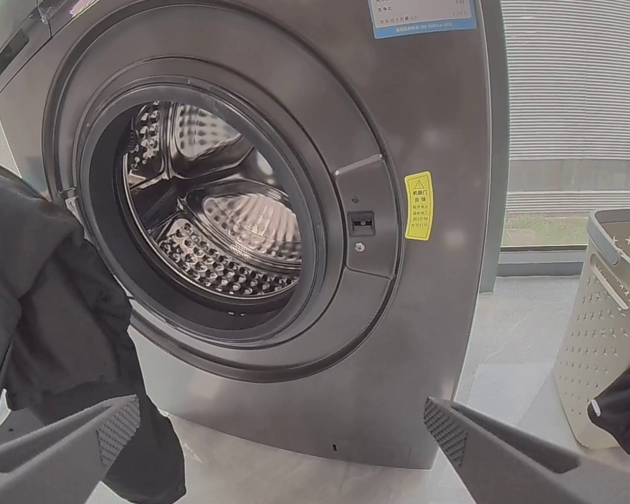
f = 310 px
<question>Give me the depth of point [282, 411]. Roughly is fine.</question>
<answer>I'd estimate 44 cm.</answer>
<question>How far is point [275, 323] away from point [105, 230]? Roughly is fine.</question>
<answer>About 27 cm apart.</answer>
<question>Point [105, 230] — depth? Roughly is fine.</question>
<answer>Point [105, 230] sits about 36 cm away.</answer>
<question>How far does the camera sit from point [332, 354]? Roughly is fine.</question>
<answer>Point [332, 354] sits about 35 cm away.</answer>
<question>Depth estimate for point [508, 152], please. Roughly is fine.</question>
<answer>64 cm, roughly.</answer>
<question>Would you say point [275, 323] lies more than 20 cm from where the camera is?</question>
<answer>Yes.</answer>
